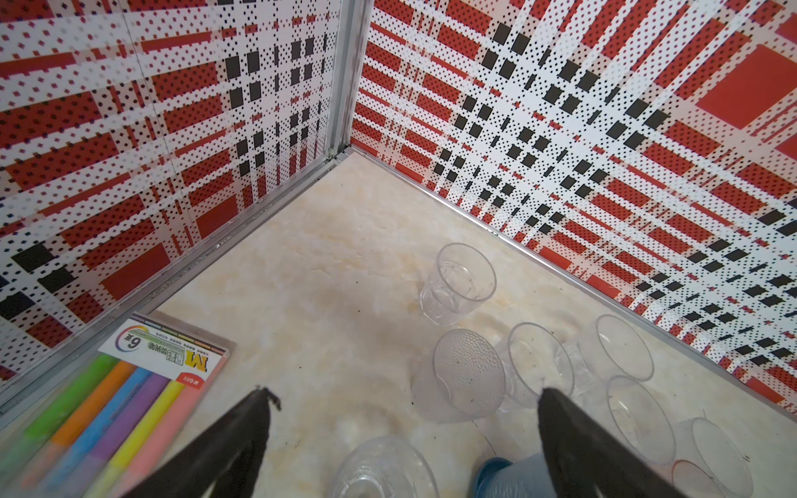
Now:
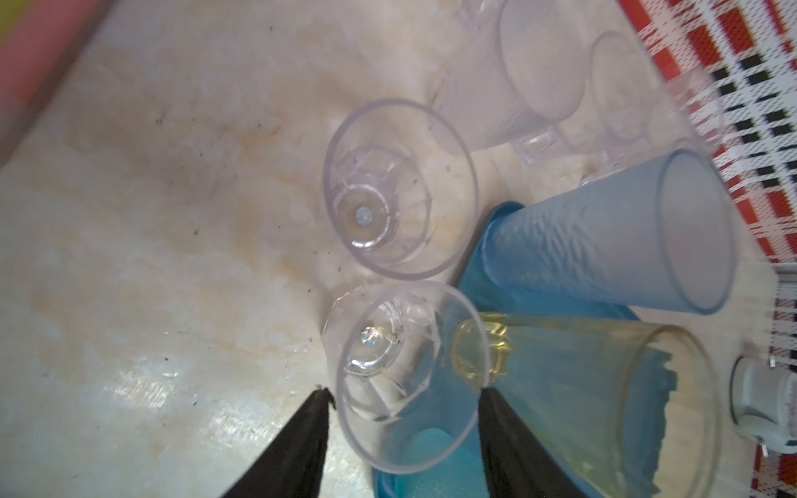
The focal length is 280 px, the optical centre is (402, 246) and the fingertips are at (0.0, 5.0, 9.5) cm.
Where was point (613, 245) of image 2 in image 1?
out of view
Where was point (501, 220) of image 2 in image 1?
[490, 479]
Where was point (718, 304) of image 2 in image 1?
out of view
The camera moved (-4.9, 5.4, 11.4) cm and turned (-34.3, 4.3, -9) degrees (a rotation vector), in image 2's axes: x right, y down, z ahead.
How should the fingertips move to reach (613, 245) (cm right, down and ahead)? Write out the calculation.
In image 1: out of view, so can't triangulate
Depth: about 14.9 cm
Right of the camera = (x - centre x) * depth / focal length = (613 - 402) * 14.9 / 280 = 11.2 cm
Down from the camera = (y - centre y) * depth / focal length = (245 - 246) * 14.9 / 280 = -0.1 cm
From the fingertips = (right, down, depth) - fingertips = (11.2, -0.1, 14.9) - (0.0, 5.0, 9.5) = (11.2, -5.1, 5.4) cm
Between the fingers? no
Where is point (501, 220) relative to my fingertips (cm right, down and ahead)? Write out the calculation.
In image 1: (490, 479)
Lens distortion: small
With the camera's turn undone = (490, 479) rotated by (34.3, -4.3, 9) degrees = (433, 278)
Parallax in x = 433 - 501 = -68 px
Pixels from centre = 433 - 402 = 31 px
Depth = (focal length * move right - pixels from centre * move ahead) / parallax = (280 * (-4.9) - 31 * 11.4) / (-68) = (-1372 - 353.4) / (-68) = -1725.4 / (-68) = 25.4 cm
Right of the camera: about 8.9 cm
Down from the camera: about -2.2 cm
From the fingertips = (right, down, depth) - fingertips = (8.9, -2.2, 25.4) - (0.0, 5.0, 9.5) = (8.9, -7.2, 15.9) cm
Between the fingers? no
